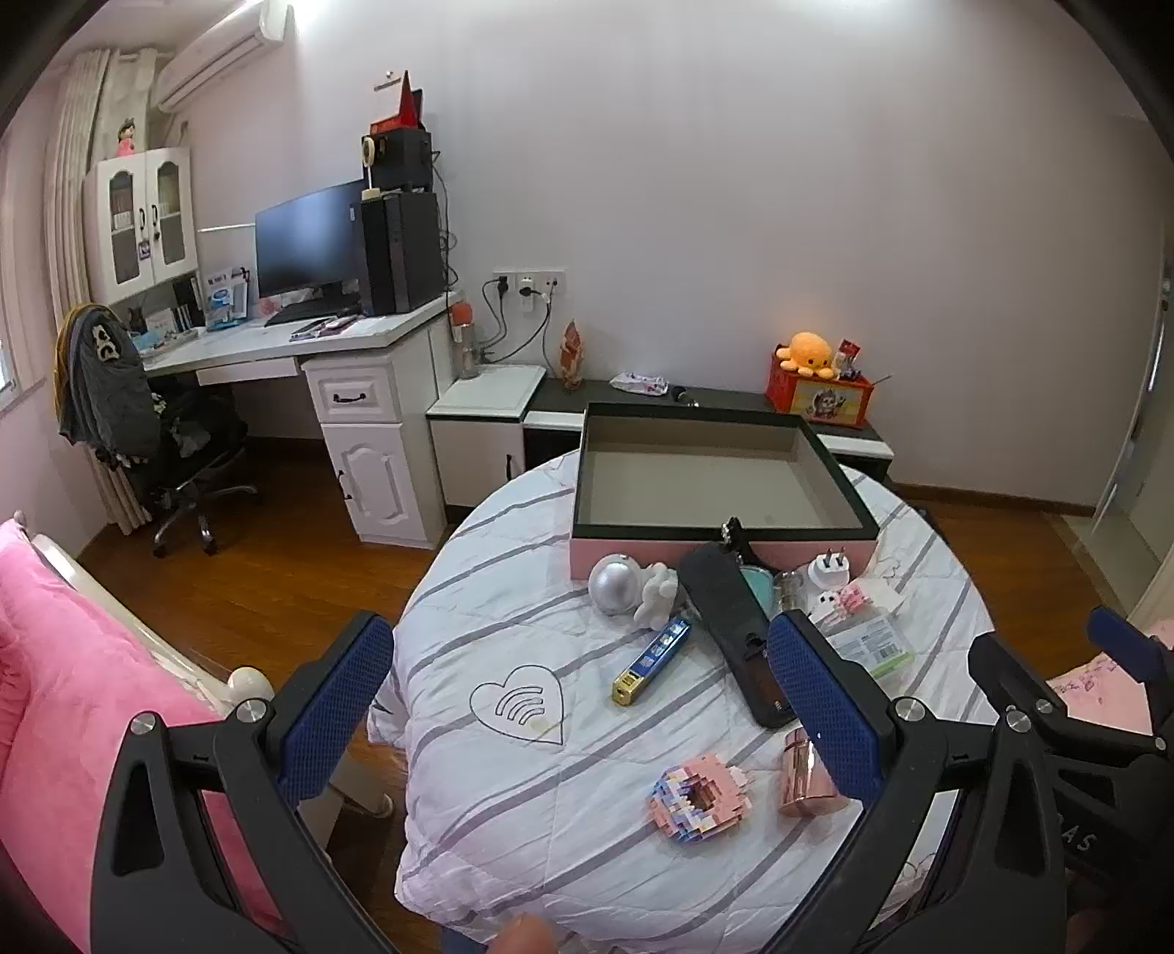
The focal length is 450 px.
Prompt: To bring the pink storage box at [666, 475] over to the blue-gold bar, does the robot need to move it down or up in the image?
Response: down

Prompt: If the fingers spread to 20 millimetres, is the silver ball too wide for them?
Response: yes

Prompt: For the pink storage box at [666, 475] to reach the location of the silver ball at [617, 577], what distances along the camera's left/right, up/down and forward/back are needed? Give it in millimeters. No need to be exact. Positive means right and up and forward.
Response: [-73, -82, -178]

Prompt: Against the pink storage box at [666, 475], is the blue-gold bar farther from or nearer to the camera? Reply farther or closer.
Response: closer

